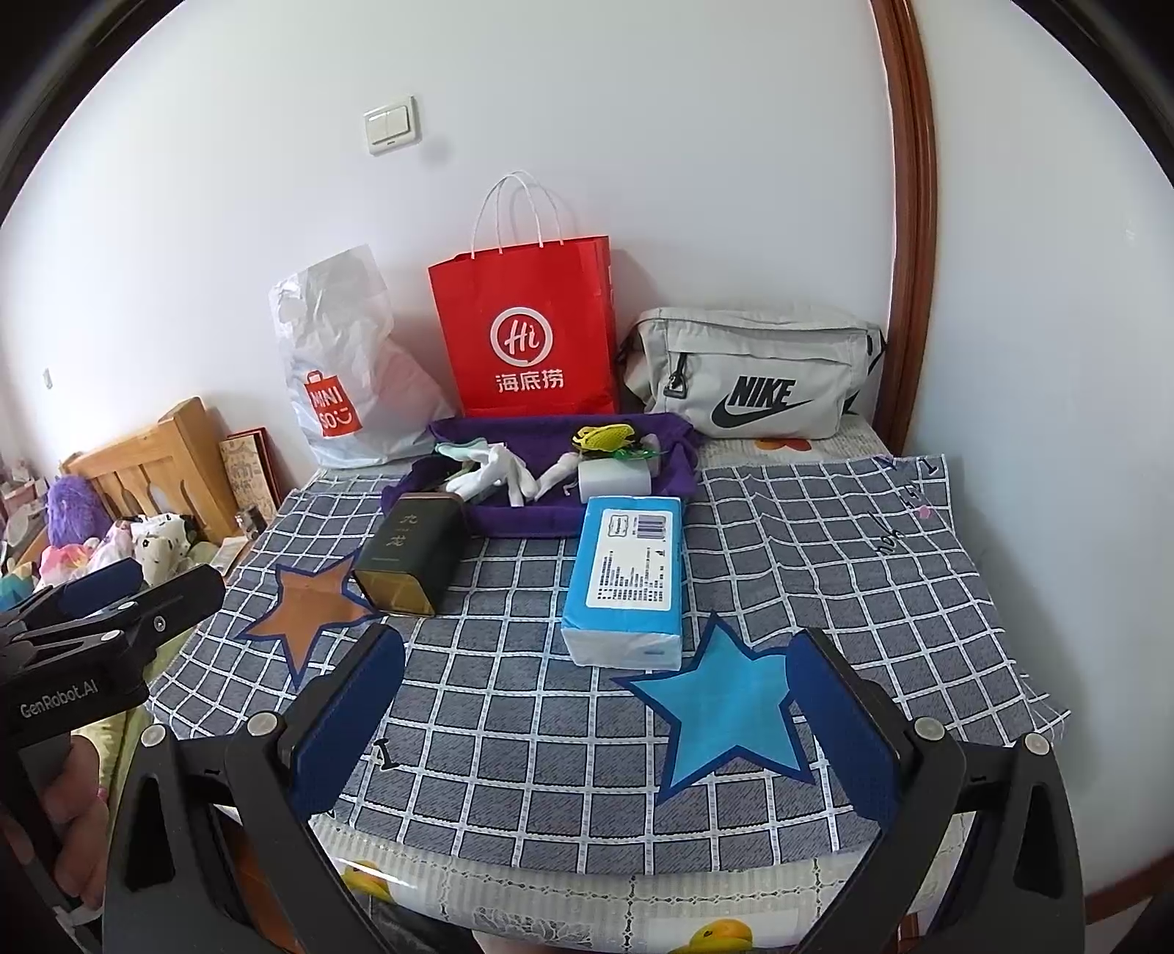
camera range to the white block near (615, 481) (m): 0.500
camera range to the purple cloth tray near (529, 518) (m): 0.469
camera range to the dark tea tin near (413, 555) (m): 0.388
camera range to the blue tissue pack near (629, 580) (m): 0.351
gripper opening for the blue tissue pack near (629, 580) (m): 0.091
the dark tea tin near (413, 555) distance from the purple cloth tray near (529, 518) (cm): 13.0
